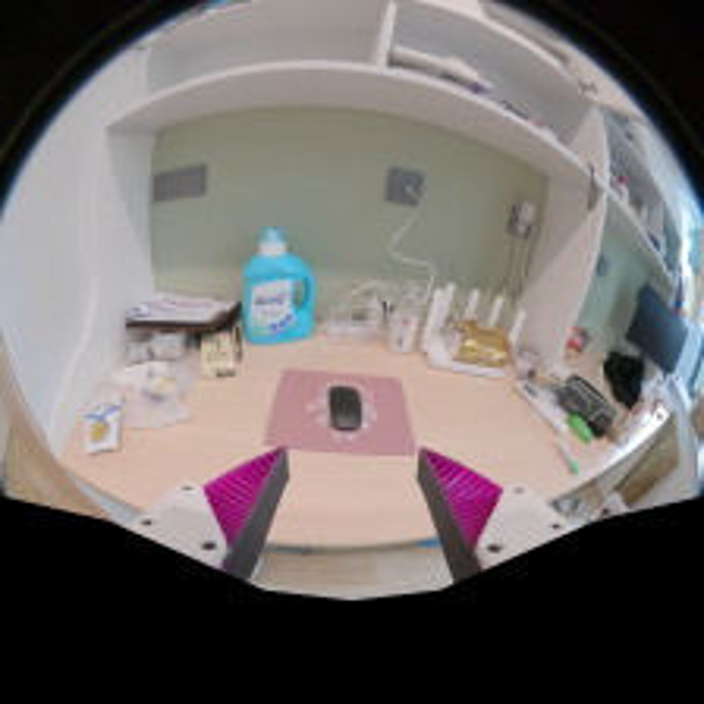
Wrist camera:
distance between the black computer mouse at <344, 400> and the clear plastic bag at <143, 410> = 0.40 meters.
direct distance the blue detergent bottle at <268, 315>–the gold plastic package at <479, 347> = 0.52 meters.
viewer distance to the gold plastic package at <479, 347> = 0.63 meters.
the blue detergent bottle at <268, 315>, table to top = 0.26 meters.
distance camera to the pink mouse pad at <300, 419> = 0.48 meters.
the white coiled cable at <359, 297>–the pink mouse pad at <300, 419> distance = 0.40 meters.
